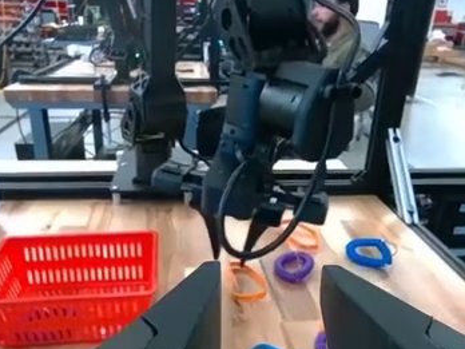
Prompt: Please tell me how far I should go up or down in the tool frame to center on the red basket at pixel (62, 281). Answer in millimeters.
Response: down 164 mm

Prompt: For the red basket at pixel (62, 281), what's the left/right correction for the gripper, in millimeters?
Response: left 190 mm

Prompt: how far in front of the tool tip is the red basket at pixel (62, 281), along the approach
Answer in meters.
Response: around 0.304 m

